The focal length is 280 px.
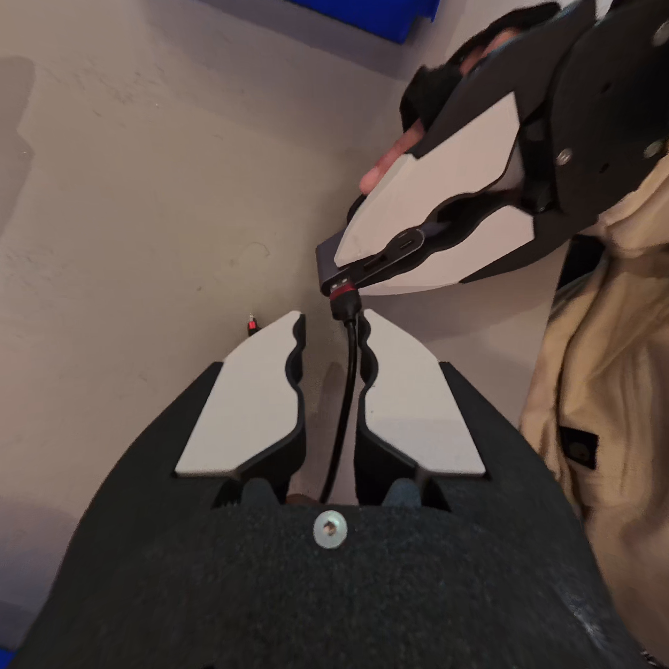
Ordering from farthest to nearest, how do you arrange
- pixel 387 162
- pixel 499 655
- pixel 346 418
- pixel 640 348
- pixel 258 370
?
pixel 640 348 → pixel 346 418 → pixel 387 162 → pixel 258 370 → pixel 499 655

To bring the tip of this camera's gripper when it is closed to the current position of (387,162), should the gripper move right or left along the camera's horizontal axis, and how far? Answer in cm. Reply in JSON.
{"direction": "right", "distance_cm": 2.6}

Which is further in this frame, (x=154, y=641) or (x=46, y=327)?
(x=46, y=327)

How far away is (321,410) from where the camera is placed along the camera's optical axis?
0.690 feet

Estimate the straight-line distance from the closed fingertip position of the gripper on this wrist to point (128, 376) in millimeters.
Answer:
170

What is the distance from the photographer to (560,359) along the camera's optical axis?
1.034 feet

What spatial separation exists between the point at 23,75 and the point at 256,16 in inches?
7.60

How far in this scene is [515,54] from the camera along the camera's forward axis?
3.89 inches

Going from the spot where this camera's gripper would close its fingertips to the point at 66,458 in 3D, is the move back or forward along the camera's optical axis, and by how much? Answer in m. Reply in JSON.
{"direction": "forward", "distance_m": 0.059}

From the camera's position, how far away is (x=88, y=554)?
49 mm

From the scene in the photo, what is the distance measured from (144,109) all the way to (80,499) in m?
0.301

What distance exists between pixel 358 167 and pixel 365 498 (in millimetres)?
255

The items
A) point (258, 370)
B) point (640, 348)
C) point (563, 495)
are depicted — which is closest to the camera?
point (563, 495)

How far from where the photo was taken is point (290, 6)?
0.237 meters

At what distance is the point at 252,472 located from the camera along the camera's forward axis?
6.4 cm

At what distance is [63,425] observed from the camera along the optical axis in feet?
0.669

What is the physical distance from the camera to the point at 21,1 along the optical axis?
9.03 inches

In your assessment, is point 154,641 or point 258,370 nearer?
point 154,641

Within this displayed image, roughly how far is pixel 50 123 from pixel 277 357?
298 millimetres

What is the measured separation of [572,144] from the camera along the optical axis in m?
0.116

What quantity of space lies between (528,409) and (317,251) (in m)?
0.303

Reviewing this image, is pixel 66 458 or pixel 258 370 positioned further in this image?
pixel 66 458

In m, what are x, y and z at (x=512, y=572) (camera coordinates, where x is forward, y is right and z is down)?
(0.044, 0.028, 0.037)

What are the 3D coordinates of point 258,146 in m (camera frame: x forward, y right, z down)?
(0.226, -0.061, -0.151)

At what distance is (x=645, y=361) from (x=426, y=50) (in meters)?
0.350

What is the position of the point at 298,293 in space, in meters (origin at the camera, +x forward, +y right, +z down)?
(0.217, -0.028, -0.031)

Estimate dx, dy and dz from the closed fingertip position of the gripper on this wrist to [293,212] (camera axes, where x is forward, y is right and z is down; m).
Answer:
(0.079, -0.031, -0.088)
